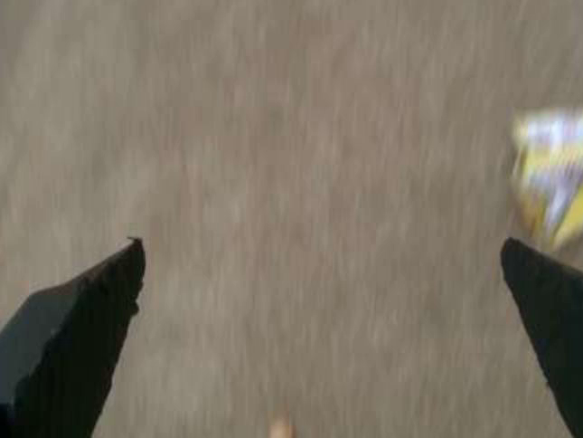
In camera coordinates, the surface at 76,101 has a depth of 0.809m.
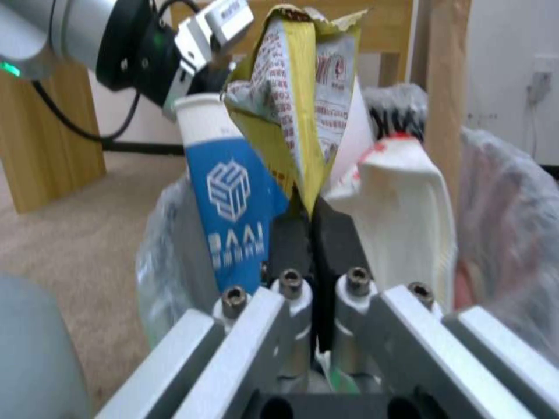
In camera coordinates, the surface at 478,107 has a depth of 1.199m.
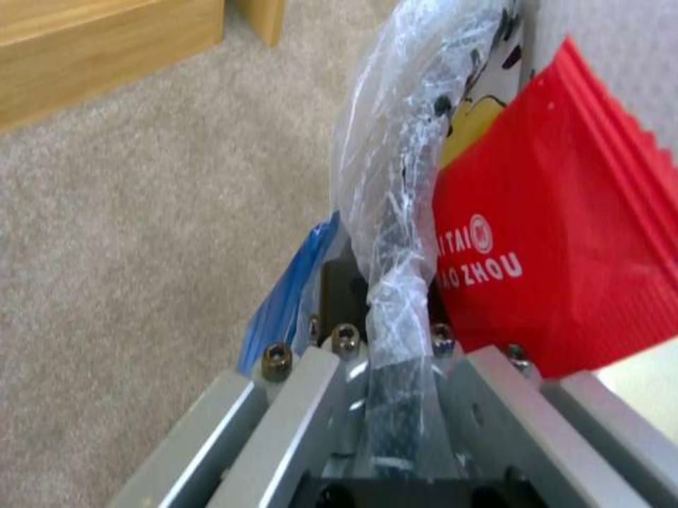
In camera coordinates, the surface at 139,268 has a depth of 0.434m.
